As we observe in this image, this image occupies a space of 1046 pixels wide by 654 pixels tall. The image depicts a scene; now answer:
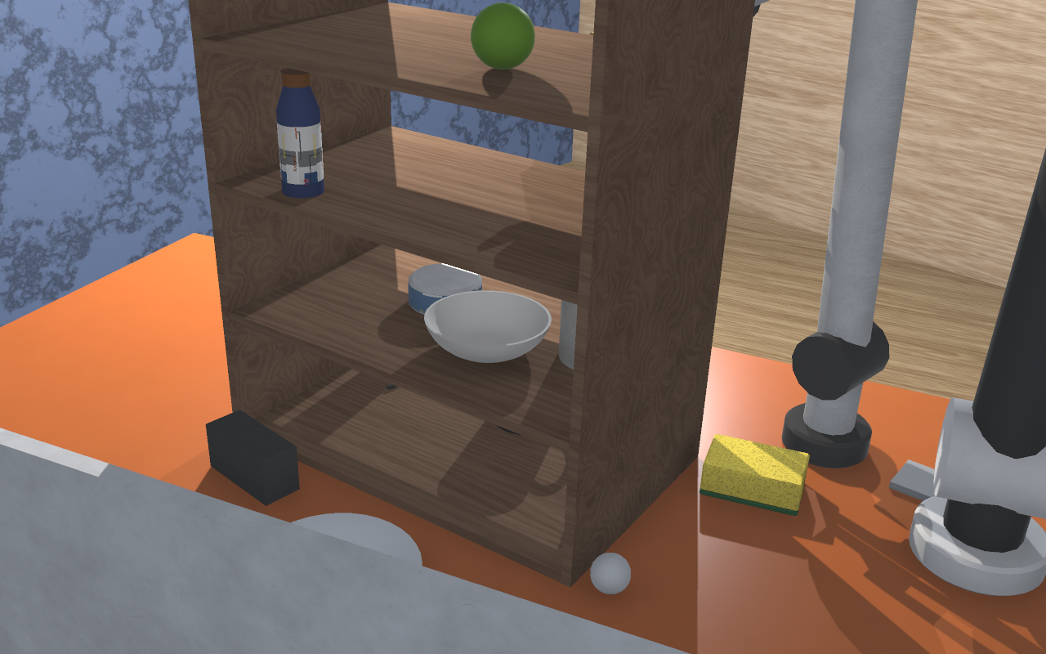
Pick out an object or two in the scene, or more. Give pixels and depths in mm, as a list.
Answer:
- block (252,457): 1131 mm
- can (439,284): 1199 mm

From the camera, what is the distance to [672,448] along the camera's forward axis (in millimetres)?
1178

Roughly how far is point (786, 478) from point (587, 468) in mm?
275

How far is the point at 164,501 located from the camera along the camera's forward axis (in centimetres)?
90.6

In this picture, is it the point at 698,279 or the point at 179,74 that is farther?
the point at 179,74

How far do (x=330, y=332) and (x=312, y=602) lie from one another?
36.2 centimetres

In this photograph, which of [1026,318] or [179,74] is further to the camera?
[179,74]

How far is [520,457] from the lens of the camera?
4.027 ft

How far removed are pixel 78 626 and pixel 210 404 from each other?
35.5 centimetres

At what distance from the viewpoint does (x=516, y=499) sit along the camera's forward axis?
1.154 m

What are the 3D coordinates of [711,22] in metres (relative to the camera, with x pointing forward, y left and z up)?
(0.956, -0.170, 0.275)

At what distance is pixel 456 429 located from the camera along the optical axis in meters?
1.277

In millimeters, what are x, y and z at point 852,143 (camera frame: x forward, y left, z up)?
(1111, -346, 192)

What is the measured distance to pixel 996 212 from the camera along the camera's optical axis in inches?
151.21

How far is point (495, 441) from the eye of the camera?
125.5 centimetres

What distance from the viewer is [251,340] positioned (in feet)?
4.076

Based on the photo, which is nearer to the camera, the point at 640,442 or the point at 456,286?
the point at 640,442

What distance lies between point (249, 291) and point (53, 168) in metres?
2.279
